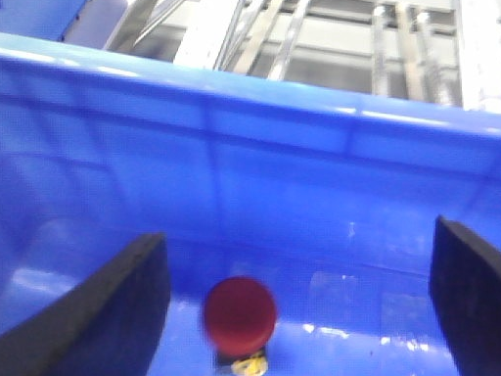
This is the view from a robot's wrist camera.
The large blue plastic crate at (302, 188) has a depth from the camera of 26 centimeters.
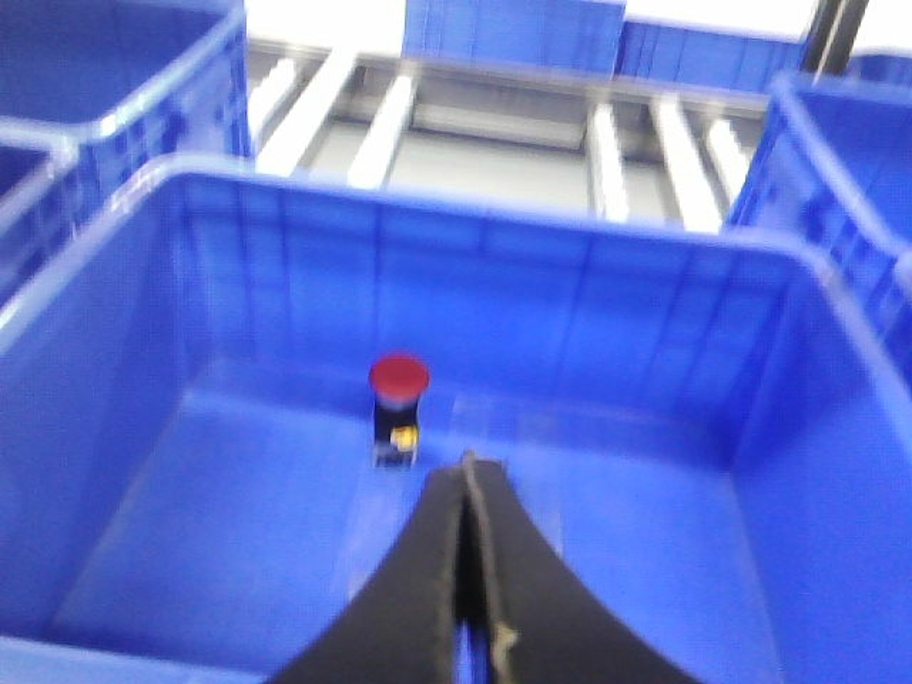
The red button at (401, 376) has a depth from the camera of 44 centimeters.
